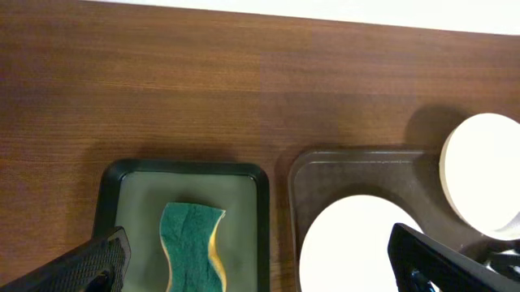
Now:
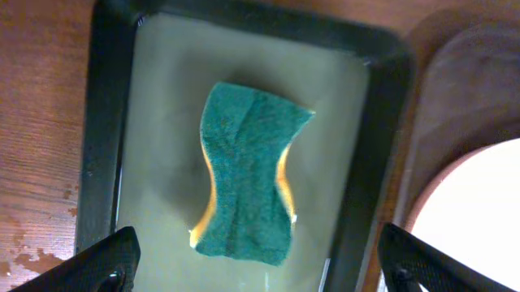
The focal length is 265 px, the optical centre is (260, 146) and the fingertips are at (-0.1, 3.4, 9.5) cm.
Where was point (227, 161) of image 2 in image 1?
[177, 248]
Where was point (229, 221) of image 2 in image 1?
[181, 288]
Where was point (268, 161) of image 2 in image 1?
[200, 243]
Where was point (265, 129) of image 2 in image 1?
[196, 224]
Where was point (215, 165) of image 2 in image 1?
[169, 250]
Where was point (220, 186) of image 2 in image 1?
[173, 264]
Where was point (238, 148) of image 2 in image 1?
[182, 239]
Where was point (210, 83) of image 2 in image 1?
[164, 204]
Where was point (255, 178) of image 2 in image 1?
[194, 255]
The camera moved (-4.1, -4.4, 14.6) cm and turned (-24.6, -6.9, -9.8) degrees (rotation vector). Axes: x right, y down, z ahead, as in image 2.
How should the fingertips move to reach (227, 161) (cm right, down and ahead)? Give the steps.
Match in image 1: (177, 248)
Lens distortion: small
Without the rotation = (177, 248) rotated by (24.6, 6.9, 9.8) degrees = (209, 117)
Disparity in y = 117 - 161 = -44 px
Pixels from centre = 117 - 146 = -29 px
Depth = (focal length * move down - pixels from centre * move ahead) / disparity = (265 * (-4.4) - (-29) * 14.6) / (-44) = (-1166 - (-423.4)) / (-44) = -742.6 / (-44) = 16.9 cm
Right of the camera = (x - centre x) * depth / focal length = (227 - 260) * 16.9 / 265 = -2.1 cm
Down from the camera = (y - centre y) * depth / focal length = (161 - 146) * 16.9 / 265 = 1.0 cm
Offset = (right, down, depth) - fingertips = (-2.1, 1.0, 16.9) - (-0.1, 3.4, 9.5) = (-2.0, -2.4, 7.4) cm
Would the fingertips close on that exact spot? no
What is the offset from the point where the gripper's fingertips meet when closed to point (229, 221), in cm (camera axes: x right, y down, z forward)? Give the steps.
Match in image 1: (181, 288)
Lens distortion: small
Without the rotation = (181, 288) rotated by (24.6, 6.9, 9.8) degrees = (211, 151)
Disparity in y = 151 - 221 = -70 px
Pixels from centre = 151 - 146 = 5 px
Depth = (focal length * move down - pixels from centre * move ahead) / disparity = (265 * (-4.4) - 5 * 14.6) / (-70) = (-1166 - 73) / (-70) = -1239 / (-70) = 17.7 cm
Right of the camera = (x - centre x) * depth / focal length = (229 - 260) * 17.7 / 265 = -2.1 cm
Down from the camera = (y - centre y) * depth / focal length = (221 - 146) * 17.7 / 265 = 5.0 cm
Offset = (right, down, depth) - fingertips = (-2.1, 5.0, 17.7) - (-0.1, 3.4, 9.5) = (-2.0, 1.6, 8.2) cm
Would the fingertips close on that exact spot? no
